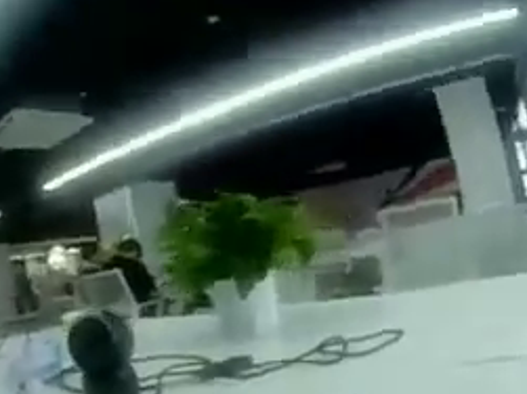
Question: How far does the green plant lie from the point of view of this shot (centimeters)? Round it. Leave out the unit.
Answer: 87

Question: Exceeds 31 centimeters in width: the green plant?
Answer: no

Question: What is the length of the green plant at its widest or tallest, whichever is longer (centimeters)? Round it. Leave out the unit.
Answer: 31

